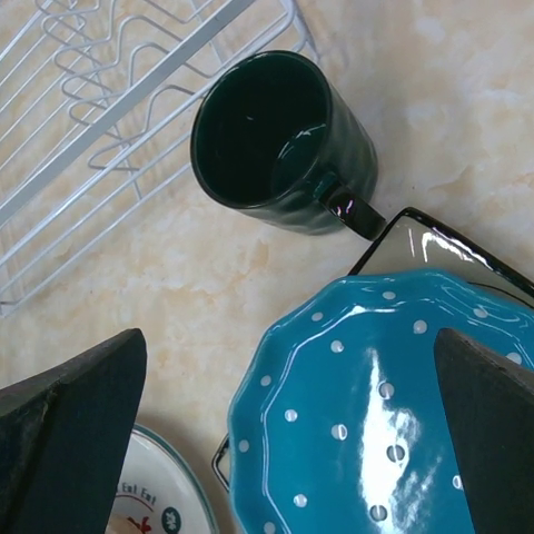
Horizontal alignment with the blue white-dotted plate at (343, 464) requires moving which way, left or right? Right
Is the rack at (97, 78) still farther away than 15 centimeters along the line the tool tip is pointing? Yes
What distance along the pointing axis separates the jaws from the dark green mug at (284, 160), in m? 0.195 meters
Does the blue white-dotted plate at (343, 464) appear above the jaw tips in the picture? No
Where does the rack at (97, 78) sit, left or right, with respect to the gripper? Left
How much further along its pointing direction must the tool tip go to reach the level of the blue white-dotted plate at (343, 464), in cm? 0.8 centimeters
